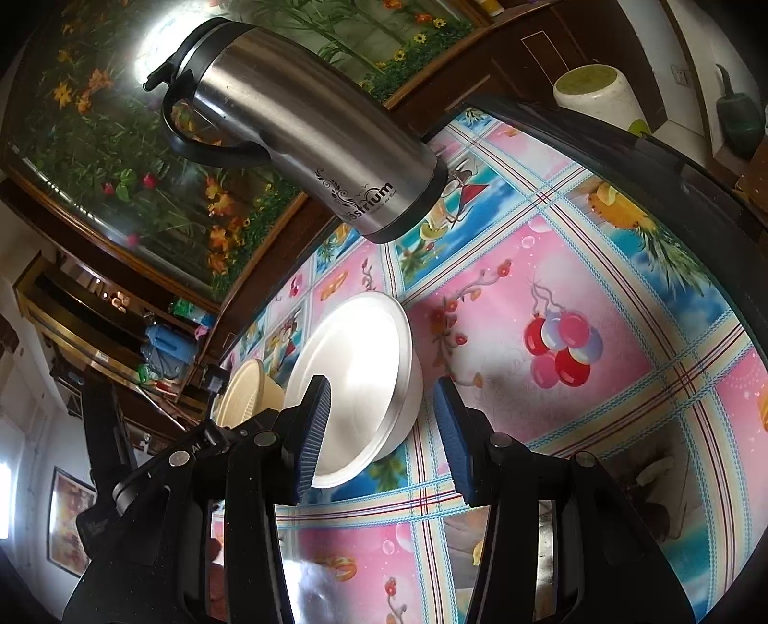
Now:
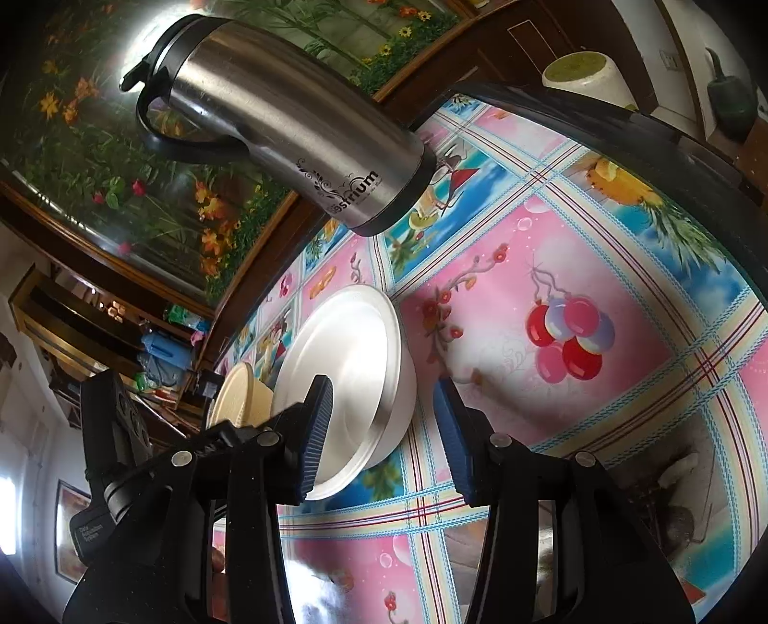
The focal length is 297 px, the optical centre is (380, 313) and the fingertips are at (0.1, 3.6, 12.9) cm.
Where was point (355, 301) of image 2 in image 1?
[369, 307]
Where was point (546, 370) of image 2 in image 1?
[539, 377]
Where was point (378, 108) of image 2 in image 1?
[392, 119]
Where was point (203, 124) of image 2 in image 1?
[225, 128]
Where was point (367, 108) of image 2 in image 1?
[384, 120]
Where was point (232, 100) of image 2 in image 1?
[256, 107]
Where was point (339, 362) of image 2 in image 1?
[349, 363]
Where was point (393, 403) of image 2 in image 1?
[403, 400]
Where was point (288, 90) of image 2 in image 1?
[310, 101]
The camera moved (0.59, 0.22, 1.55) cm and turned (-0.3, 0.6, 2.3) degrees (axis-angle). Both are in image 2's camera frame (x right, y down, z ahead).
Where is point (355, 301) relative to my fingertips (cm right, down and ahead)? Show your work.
Match in image 1: (369, 307)
Lens distortion: too large to triangulate
Depth by eye: about 18.0 cm
Right of the camera = (x - centre x) * depth / focal length = (355 - 380) * 18.0 / 297 = -1.5 cm
Down from the camera = (y - centre y) * depth / focal length = (301 - 313) * 18.0 / 297 = -0.7 cm
From the fingertips = (right, down, depth) - fingertips = (-1.5, -0.7, 18.0) - (0.1, 3.6, 12.9) = (-1.6, -4.3, 5.1) cm
Would the fingertips close on that exact spot? no
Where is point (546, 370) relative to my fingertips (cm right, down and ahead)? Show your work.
Match in image 1: (539, 377)
Lens distortion: too large to triangulate
Depth by eye: about 11.3 cm
Right of the camera: about 7.2 cm
Down from the camera: about 2.5 cm
From the fingertips = (right, down, depth) - fingertips = (7.2, 2.5, 11.3) - (0.1, 3.6, 12.9) = (7.1, -1.1, -1.6) cm
Would the fingertips close on that exact spot? no
